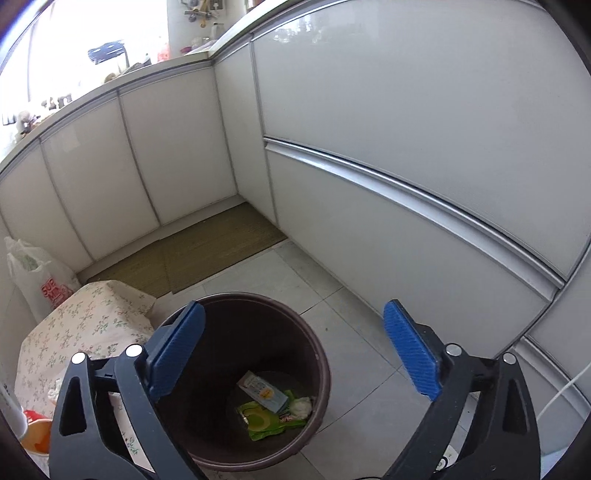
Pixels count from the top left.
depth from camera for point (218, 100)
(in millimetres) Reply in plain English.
Along the camera's viewing axis, point (218, 100) is 777 mm out.
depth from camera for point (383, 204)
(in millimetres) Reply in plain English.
Along the camera's viewing axis, point (383, 204) is 348 mm out.
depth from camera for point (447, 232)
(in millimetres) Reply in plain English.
Along the camera's viewing axis, point (447, 232) is 260 mm out.
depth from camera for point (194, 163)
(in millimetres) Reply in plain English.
Along the camera's viewing axis, point (194, 163) is 864 mm out.
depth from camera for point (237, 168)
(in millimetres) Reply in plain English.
Along the camera's viewing axis, point (237, 168) is 921 mm out.
